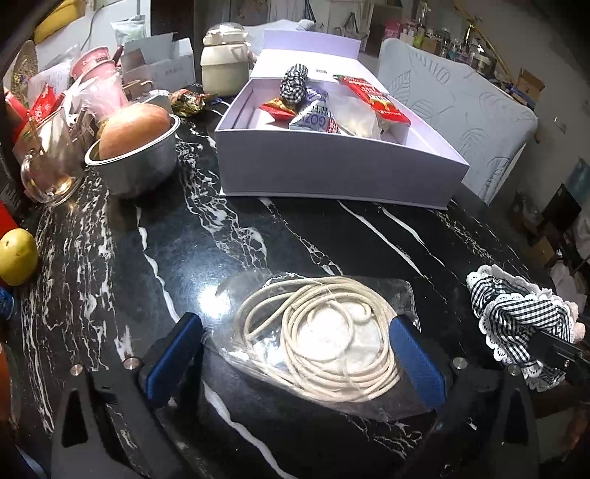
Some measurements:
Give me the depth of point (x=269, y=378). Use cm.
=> Maybe 10.0 cm.
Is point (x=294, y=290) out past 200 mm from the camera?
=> no
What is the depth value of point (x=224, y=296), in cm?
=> Its depth is about 12.6 cm.
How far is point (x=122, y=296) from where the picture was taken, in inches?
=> I'd say 4.6 in.
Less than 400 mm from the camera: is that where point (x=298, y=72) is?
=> yes
